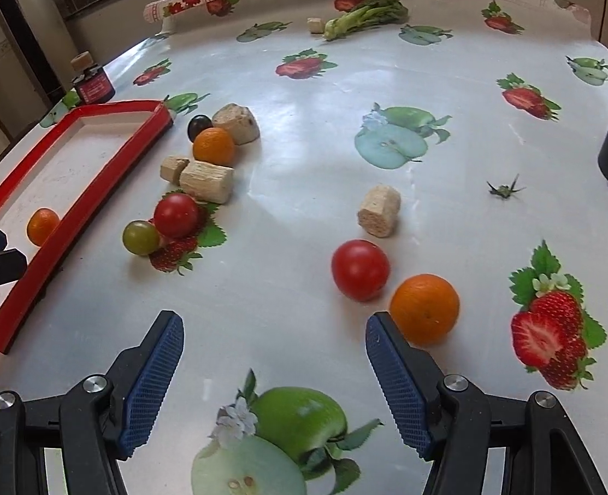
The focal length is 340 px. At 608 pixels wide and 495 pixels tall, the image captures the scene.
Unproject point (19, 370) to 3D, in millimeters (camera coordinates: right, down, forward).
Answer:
(-222, 103, 182)

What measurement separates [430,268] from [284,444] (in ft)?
0.421

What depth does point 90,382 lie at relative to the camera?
70 mm

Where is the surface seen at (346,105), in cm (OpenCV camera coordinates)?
(4.2, -13.4, 30.1)

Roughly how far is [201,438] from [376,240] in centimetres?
15.6

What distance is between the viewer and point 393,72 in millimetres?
330

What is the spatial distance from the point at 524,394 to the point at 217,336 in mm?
179

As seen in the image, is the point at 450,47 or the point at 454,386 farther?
the point at 450,47

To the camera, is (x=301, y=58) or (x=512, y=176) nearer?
(x=512, y=176)

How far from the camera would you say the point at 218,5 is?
1.756 feet

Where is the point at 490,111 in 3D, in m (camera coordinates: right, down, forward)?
(0.185, -0.127, 0.271)

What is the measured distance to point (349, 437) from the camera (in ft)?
0.482

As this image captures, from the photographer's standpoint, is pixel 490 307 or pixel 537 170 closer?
pixel 490 307

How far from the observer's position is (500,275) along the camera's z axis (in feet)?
0.595

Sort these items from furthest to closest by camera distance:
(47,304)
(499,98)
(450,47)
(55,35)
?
(55,35) > (450,47) > (499,98) > (47,304)

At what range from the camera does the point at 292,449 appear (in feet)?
0.481

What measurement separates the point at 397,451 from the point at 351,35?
1.586 feet

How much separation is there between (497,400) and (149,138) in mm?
344

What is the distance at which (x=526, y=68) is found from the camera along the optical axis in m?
0.316

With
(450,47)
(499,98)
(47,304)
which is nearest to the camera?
(47,304)

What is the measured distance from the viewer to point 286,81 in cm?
34.8

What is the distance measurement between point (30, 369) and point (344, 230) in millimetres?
260

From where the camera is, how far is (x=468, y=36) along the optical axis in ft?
1.246
